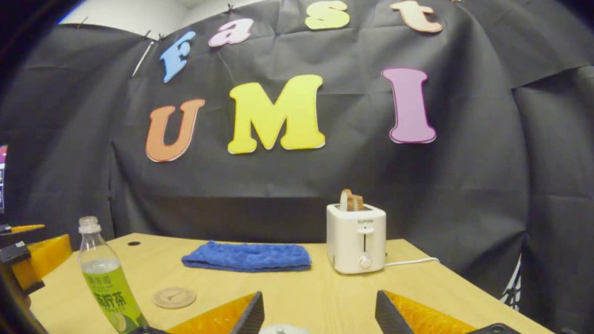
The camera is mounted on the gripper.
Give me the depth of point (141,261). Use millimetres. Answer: 500 mm or so.
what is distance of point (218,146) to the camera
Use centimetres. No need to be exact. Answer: It's roughly 81 cm from the lens.
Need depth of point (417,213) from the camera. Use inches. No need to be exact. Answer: Maybe 27 in.
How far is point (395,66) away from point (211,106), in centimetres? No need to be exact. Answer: Around 73 cm, point to point.
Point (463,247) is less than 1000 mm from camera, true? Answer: yes
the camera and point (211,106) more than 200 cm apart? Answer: no
